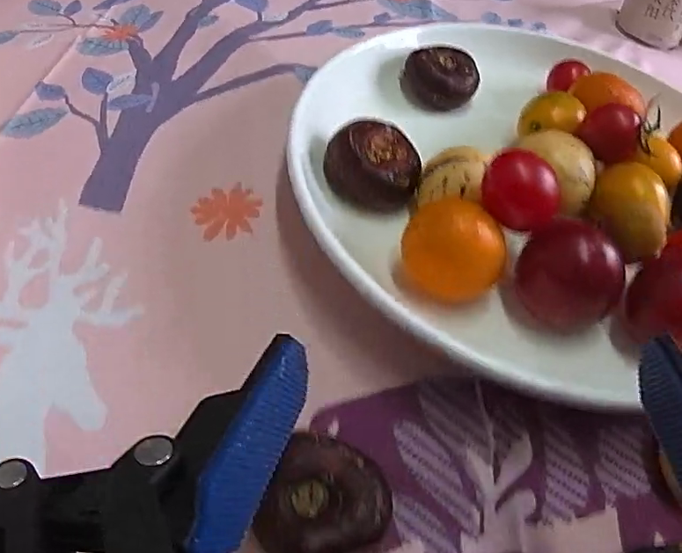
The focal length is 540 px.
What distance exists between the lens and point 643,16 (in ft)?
1.254

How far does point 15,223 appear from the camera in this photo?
0.218 m

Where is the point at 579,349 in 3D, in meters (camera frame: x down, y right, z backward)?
(0.029, 0.087, -0.187)

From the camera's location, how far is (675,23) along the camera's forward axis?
0.373 metres

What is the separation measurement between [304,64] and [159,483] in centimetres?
28.4

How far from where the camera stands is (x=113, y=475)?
3.11 inches

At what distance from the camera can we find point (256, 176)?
24.8cm

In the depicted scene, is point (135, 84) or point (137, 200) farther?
point (135, 84)

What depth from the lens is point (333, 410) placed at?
18.0 cm

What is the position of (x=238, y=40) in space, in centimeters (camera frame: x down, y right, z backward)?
(-15.1, -7.4, -33.0)

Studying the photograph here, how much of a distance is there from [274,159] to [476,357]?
0.486ft

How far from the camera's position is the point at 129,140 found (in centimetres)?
26.2

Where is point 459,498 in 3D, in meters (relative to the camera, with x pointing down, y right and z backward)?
(0.072, 0.034, -0.160)

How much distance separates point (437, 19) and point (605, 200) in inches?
9.70

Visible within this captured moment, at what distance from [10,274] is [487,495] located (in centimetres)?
20.3

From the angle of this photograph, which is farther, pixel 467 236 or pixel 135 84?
pixel 135 84

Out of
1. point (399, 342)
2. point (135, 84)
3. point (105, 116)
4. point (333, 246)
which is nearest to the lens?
point (333, 246)

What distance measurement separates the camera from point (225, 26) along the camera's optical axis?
1.121ft

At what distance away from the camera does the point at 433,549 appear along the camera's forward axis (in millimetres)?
151

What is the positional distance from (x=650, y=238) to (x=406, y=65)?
0.520 feet

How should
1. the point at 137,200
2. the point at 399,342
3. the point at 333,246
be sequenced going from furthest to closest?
the point at 137,200 → the point at 399,342 → the point at 333,246

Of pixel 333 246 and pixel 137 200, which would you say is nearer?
pixel 333 246

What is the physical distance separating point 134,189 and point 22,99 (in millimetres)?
124
